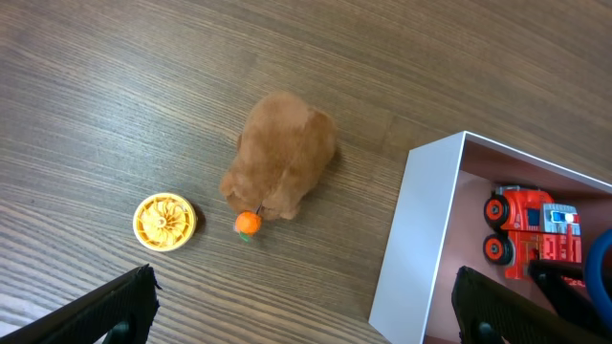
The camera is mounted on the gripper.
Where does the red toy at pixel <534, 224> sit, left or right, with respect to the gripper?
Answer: Right
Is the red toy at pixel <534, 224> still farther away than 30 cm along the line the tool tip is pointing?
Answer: No
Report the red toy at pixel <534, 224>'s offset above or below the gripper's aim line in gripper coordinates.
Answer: 10.7 cm down
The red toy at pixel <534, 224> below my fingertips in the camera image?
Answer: No
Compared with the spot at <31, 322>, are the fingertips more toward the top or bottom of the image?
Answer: Top
